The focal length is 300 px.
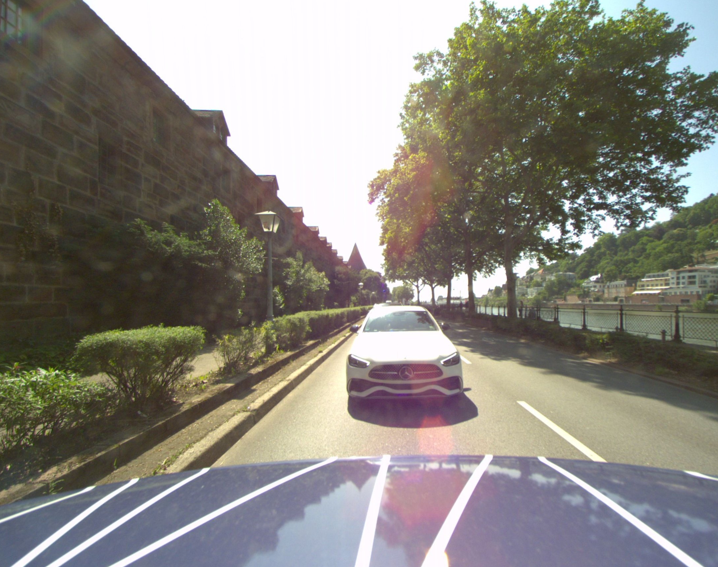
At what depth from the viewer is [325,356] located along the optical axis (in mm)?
8514

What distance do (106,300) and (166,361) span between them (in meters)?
6.51

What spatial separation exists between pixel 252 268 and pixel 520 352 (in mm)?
10549

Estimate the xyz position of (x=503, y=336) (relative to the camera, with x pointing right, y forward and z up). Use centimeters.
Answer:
(713, 1403, -261)

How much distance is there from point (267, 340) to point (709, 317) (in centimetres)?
1304

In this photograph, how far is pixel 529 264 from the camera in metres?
30.9

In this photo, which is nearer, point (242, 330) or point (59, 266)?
point (59, 266)

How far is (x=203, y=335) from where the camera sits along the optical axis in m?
12.8

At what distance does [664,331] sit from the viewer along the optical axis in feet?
32.7

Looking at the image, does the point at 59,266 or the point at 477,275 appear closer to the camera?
the point at 59,266

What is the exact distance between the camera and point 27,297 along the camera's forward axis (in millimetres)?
7270

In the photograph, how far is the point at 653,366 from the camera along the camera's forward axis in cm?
603

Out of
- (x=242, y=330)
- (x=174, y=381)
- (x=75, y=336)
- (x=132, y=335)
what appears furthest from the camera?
(x=242, y=330)

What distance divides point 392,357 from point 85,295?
27.9 feet

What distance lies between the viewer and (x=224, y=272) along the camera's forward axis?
11.6 m

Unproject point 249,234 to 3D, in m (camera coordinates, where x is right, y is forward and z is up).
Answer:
(-6.09, 18.05, 2.67)

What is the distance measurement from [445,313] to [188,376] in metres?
30.2

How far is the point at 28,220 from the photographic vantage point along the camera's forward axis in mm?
7355

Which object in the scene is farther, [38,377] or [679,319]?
[679,319]

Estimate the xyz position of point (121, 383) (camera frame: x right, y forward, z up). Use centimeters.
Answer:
(-238, 323, -102)

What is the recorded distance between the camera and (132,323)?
8642 mm

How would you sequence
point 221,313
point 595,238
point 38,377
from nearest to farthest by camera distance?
point 38,377, point 221,313, point 595,238

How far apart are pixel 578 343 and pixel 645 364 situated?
8.21 feet
